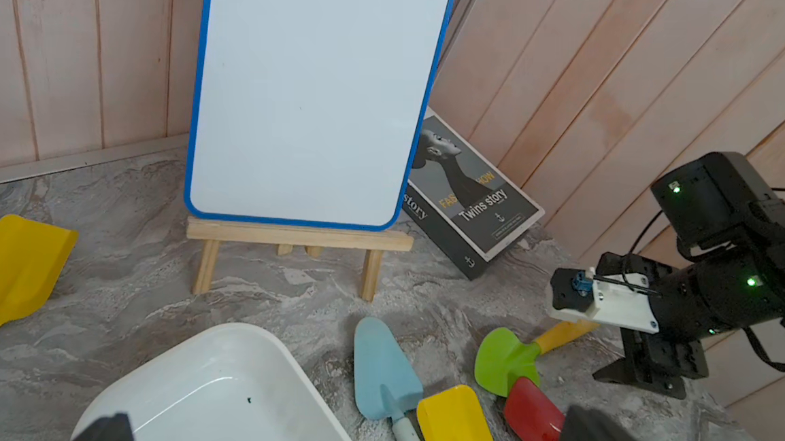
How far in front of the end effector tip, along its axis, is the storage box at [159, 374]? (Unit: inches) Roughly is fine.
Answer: 7
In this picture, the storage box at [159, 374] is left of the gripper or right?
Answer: left
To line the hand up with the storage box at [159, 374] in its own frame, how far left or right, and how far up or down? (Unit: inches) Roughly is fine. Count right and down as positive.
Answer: [-5, 8]
